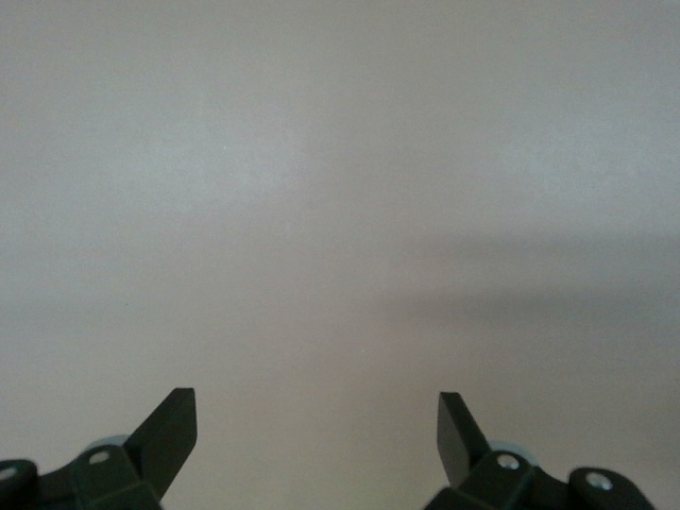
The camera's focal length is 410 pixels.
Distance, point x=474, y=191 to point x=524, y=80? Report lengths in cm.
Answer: 16.1 cm
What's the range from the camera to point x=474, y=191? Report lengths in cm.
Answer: 57.4 cm
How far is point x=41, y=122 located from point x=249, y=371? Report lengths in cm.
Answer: 45.8 cm
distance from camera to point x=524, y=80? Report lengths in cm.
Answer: 55.2 cm
